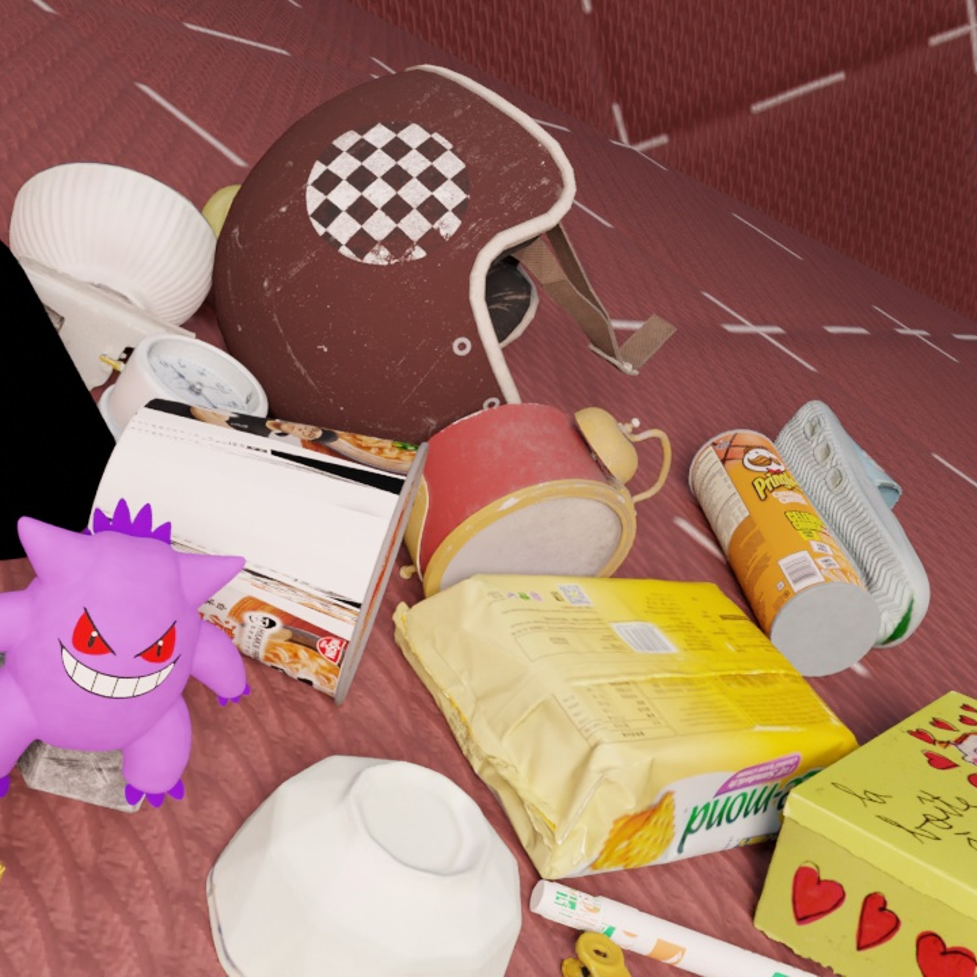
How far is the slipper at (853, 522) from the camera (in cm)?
97.9
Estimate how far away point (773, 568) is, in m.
0.865
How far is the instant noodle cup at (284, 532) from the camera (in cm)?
55.8
